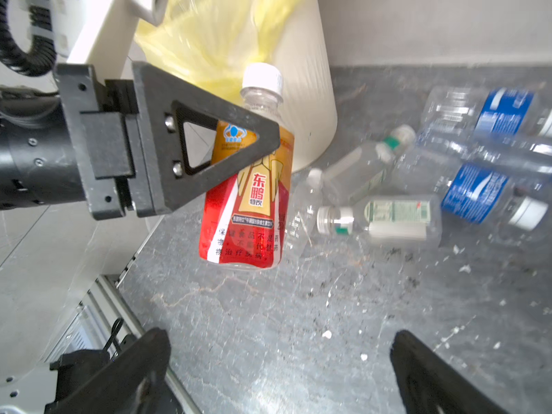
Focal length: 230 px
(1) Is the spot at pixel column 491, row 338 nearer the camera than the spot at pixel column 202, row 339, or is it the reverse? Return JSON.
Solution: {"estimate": "spot at pixel column 491, row 338"}
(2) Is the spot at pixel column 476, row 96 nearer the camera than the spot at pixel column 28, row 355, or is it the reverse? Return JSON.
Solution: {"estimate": "spot at pixel column 476, row 96"}
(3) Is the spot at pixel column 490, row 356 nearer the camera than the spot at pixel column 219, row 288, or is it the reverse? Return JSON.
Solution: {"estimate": "spot at pixel column 490, row 356"}
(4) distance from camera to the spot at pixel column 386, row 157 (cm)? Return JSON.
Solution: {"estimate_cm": 35.5}
